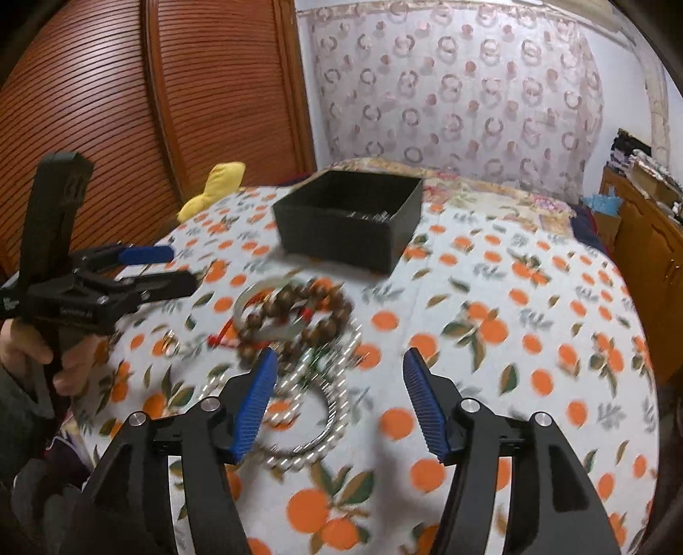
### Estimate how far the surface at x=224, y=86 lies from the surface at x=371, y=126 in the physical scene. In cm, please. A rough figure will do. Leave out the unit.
142

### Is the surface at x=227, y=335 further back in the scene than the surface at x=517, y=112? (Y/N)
N

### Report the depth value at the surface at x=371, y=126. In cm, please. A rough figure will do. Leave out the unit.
185

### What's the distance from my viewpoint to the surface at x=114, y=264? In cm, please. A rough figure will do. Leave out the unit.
17

